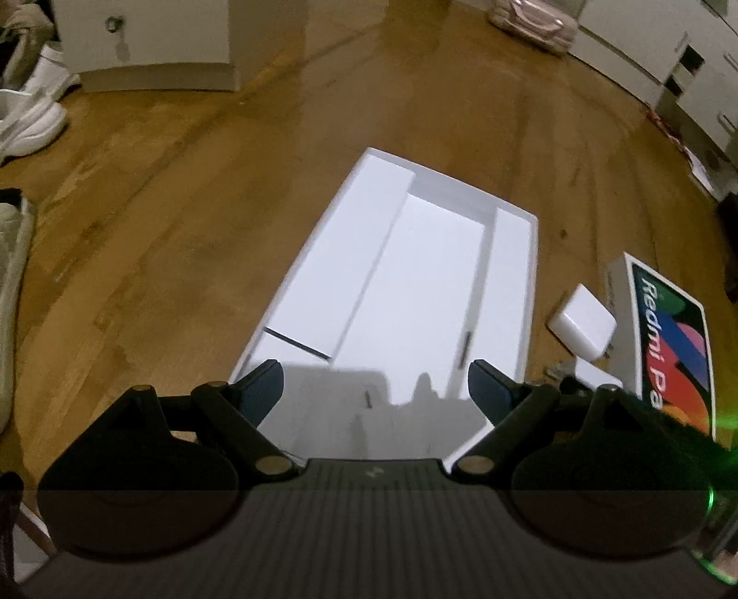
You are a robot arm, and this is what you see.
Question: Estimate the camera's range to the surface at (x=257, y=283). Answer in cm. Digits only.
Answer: 25.6

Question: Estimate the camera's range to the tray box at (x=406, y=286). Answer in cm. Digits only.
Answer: 27.4

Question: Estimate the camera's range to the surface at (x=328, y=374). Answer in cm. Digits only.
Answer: 22.7

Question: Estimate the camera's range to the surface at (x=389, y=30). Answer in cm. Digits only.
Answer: 58.4

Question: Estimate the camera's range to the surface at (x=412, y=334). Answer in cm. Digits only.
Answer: 25.4

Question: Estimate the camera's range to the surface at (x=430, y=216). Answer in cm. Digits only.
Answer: 31.6

